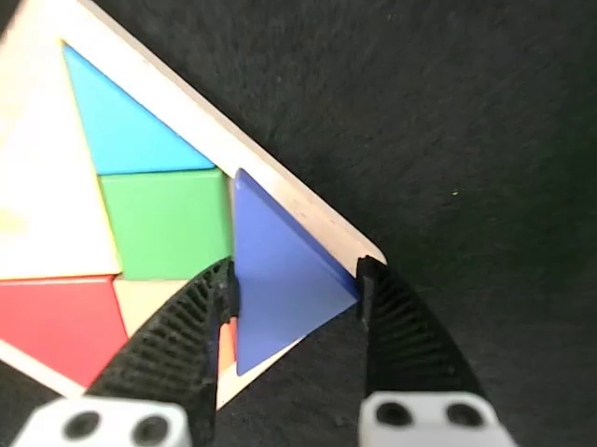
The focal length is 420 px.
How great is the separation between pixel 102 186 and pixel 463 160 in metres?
0.107

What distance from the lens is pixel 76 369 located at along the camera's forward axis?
15.4cm

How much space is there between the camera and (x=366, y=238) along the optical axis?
5.29 inches

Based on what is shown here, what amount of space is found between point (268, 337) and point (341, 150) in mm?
61

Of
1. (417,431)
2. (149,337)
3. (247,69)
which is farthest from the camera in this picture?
(247,69)

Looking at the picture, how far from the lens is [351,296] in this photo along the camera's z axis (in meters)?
0.119

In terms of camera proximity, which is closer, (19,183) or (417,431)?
(417,431)

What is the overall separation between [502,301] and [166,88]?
0.127m

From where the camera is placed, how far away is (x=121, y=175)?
0.125m

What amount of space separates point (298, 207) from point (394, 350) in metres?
0.051

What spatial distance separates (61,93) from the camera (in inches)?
4.61

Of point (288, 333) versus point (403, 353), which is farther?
point (288, 333)

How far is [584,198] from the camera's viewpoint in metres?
0.130

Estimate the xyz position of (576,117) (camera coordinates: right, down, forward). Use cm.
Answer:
(8.1, -2.8, 12.0)

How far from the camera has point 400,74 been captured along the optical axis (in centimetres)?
11.7

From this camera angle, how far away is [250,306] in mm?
124

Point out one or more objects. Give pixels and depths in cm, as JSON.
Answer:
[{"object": "dark blue triangle", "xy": [281, 270], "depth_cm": 11.7}, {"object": "light blue triangle", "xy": [131, 126], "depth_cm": 11.9}, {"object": "green square", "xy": [163, 224], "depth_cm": 13.0}]

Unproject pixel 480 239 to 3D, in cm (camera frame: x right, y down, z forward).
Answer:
(6.0, 0.7, 13.6)
